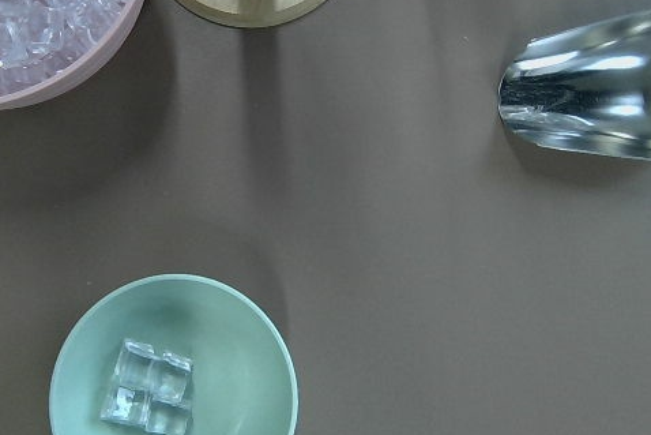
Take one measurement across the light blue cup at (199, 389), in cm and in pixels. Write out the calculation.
Actual size ~ 13.7 cm
Edge pixels: (51, 389), (296, 389)
Size in pixels = 296 - 51 = 245 px
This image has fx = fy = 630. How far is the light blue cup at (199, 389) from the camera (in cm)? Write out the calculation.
Depth = focal length * actual size / size in pixels = 630 * 13.7 / 245 = 35.2 cm
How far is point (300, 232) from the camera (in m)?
0.41
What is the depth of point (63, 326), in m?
0.41
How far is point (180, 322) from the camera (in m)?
0.40
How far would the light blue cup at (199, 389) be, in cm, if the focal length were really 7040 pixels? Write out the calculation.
Depth = focal length * actual size / size in pixels = 7040 * 13.7 / 245 = 393.7 cm
